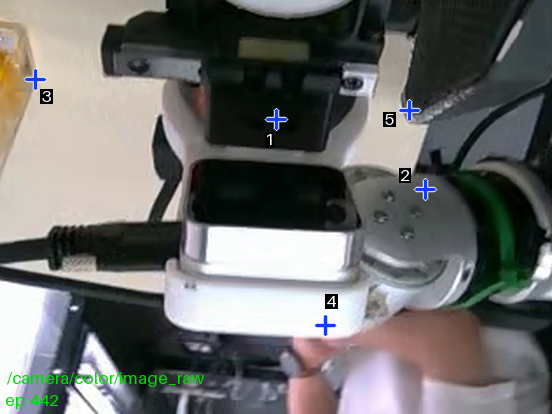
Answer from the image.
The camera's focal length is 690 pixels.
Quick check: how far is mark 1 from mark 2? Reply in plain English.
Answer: Taking depth into account, mark 1 and mark 2 are 13.5 centimetres apart.
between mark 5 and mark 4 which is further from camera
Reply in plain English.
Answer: Depth comparison of mark 5 and mark 4: the farther is mark 4.
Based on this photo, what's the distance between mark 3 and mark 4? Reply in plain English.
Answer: distance from mark 3 to mark 4 is roughly 36.6 centimetres
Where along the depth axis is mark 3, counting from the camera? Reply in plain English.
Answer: The range from the camera to mark 3 is 45.2 centimetres.
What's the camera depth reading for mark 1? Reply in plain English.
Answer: The depth at mark 1 is 17.8 centimetres.
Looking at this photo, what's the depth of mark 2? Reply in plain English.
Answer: The camera sees mark 2 at a depth of 29.7 centimetres.
